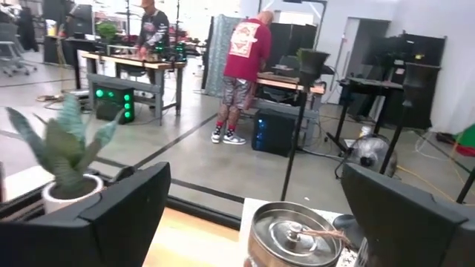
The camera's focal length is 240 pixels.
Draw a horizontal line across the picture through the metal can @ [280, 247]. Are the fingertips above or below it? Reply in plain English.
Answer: The fingertips appear above the metal can @ [280, 247] in the picture.
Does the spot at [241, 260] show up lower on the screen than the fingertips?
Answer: Yes.
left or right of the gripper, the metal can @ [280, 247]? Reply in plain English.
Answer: Easy: right.
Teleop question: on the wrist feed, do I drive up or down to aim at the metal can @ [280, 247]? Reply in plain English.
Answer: Down from the camera's view.
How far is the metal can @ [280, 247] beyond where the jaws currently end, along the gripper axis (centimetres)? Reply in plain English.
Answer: Around 4.5 cm forward.
